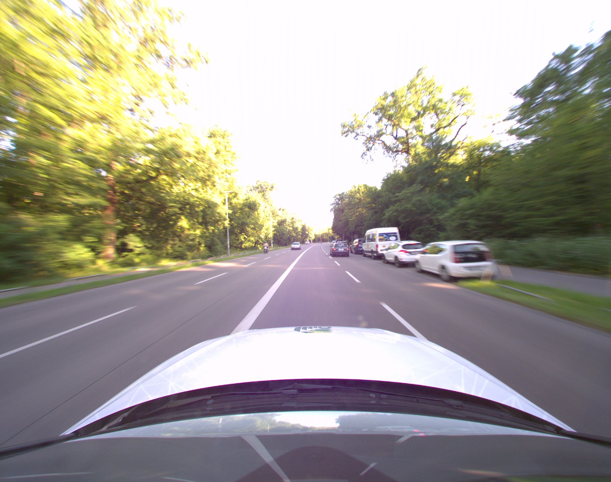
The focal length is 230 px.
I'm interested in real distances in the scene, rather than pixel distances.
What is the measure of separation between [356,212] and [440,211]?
986 inches

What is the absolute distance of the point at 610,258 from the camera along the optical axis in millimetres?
7189

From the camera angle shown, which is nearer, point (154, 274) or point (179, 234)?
point (154, 274)

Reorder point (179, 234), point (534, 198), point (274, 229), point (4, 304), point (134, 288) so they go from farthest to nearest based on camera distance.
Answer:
point (274, 229) > point (179, 234) > point (534, 198) > point (134, 288) > point (4, 304)

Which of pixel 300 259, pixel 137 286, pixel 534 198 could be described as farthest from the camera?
pixel 300 259

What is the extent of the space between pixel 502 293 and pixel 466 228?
10.5 m

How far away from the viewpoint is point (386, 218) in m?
23.8

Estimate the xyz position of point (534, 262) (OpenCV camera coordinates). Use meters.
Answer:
(9.59, 0.95, 9.77)

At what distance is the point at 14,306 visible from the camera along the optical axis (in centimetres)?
549

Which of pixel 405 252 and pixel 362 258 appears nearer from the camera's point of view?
pixel 405 252

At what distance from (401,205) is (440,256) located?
478 inches

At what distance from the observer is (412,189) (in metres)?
19.1

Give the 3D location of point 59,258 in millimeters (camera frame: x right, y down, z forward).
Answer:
(-13043, 979, 11939)

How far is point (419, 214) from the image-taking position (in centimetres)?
1992

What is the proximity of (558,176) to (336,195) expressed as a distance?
67.7 meters

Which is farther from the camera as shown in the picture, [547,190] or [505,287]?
[547,190]

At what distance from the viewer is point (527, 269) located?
954cm

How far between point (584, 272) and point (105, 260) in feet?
81.5

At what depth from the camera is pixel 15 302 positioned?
579 cm

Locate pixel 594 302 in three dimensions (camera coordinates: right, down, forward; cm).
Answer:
(598, 130, 481)

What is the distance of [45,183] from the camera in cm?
1111

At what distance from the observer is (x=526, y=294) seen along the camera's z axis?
571cm

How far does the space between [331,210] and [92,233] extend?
217ft
